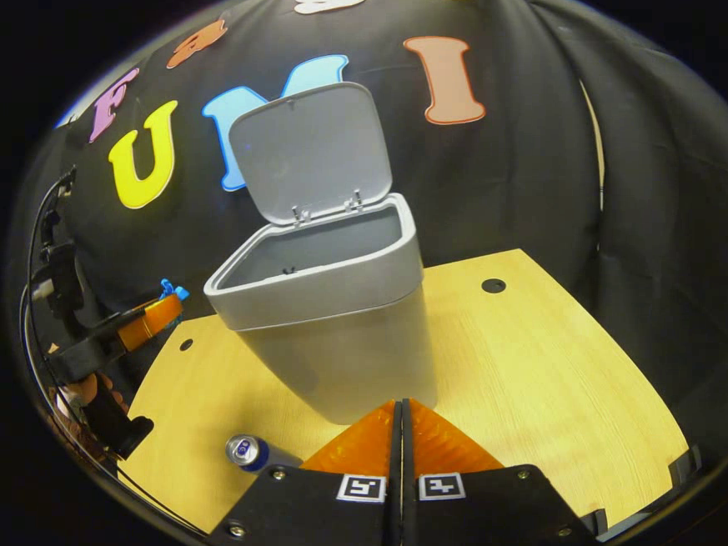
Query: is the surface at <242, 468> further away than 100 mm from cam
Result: yes
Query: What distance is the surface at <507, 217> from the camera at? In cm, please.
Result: Depth: 60.3 cm.
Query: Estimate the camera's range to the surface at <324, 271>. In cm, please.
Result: Roughly 18.1 cm from the viewpoint.
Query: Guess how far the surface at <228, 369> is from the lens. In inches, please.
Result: 19.7 in.
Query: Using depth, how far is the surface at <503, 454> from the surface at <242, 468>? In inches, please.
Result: I get 11.5 in.
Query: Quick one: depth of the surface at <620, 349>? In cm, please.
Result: I'd say 24.9 cm.
